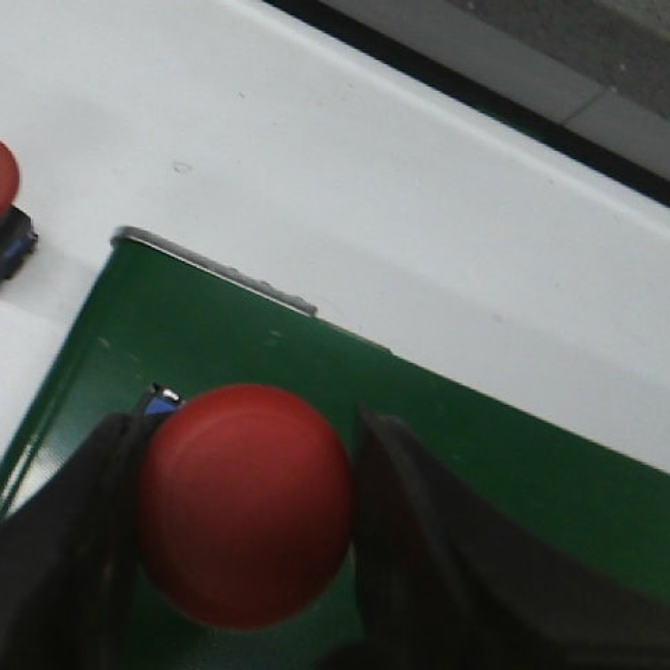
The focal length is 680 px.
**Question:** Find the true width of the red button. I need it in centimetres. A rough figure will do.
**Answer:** 4 cm.

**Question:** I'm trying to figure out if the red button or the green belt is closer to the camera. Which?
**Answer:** The red button.

